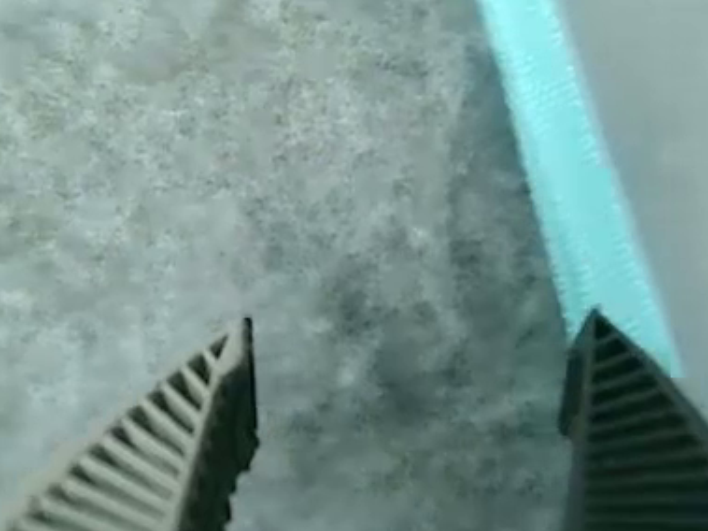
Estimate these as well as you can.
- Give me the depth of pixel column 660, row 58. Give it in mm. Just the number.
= 157
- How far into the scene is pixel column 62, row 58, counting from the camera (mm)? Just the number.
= 173
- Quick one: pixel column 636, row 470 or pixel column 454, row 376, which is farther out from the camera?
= pixel column 454, row 376
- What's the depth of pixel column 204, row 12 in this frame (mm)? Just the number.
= 173
